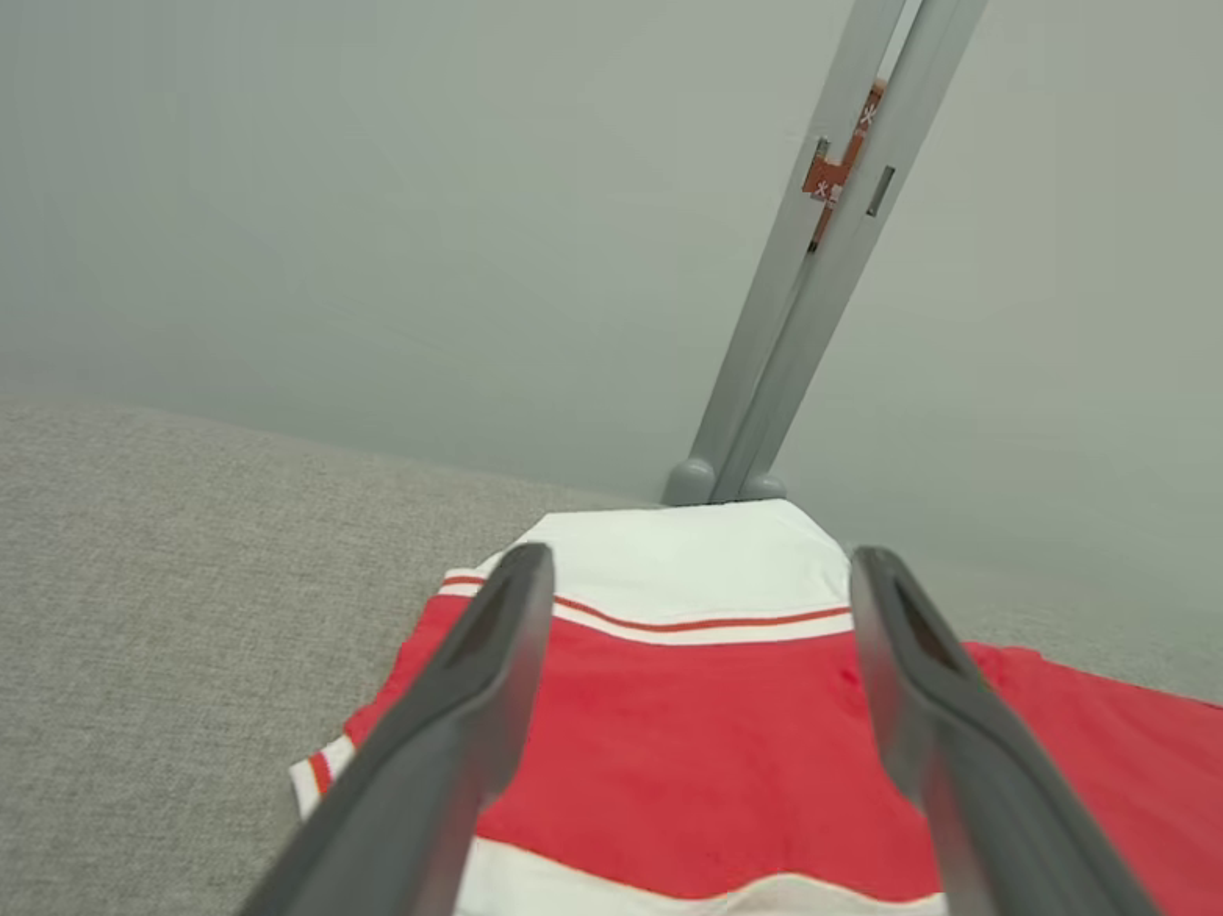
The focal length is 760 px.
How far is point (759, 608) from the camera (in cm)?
27.6
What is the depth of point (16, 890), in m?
0.143
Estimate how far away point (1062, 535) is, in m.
0.745
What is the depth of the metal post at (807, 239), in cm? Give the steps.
True size ≈ 7.6 cm
Edges: (773, 225), (866, 264)
Size in pixels = √((866 - 773)² + (264 - 225)²) = 101 px
Distance = focal length · true size / size in pixels = 760 · 7.6 / 101 = 57.2 cm
